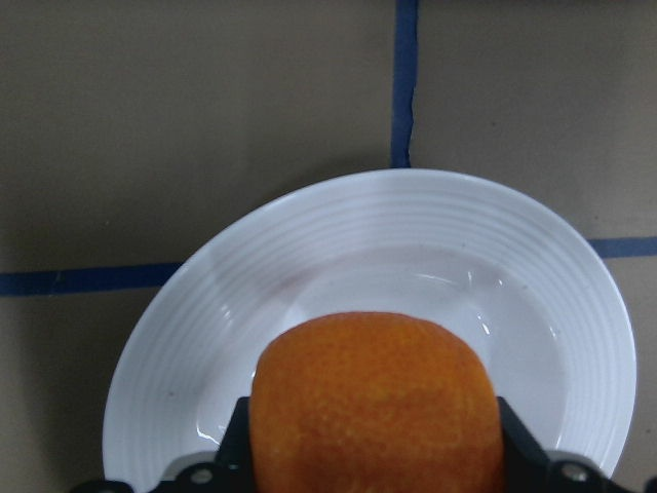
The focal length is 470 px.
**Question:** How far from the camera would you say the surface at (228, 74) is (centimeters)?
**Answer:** 17.7 centimeters or so.

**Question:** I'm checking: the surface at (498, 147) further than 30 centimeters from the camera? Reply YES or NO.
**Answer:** NO.

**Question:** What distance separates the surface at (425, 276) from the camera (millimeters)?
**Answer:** It's about 198 millimeters away.

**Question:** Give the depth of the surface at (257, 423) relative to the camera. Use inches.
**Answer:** Roughly 5.1 inches.

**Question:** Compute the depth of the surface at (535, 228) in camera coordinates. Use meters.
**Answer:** Roughly 0.187 meters.

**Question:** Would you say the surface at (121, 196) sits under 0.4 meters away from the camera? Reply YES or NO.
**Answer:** YES.

